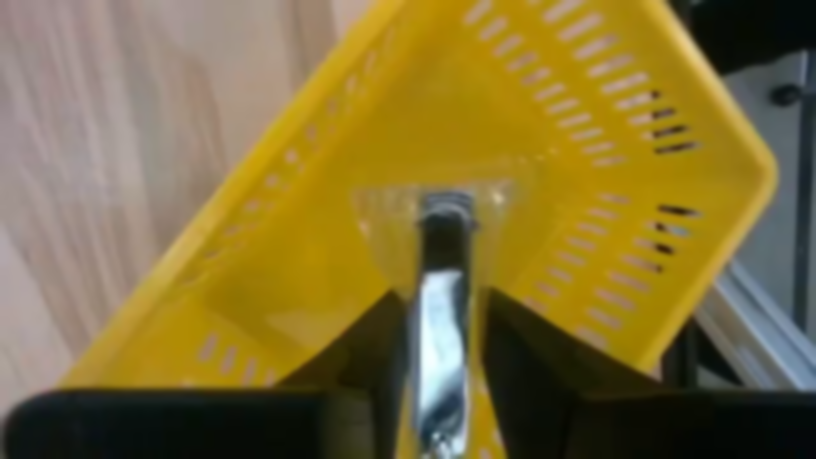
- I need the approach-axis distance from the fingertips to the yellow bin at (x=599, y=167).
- The yellow bin at (x=599, y=167): 52 millimeters.
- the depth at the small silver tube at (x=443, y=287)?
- Roughly 91 millimeters.
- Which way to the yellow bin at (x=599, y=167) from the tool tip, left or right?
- Right.
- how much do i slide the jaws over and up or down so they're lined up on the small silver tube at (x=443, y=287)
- Go 3 millimeters left and 13 millimeters up.
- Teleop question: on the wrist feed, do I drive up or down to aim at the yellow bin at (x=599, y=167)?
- Up, in the image.
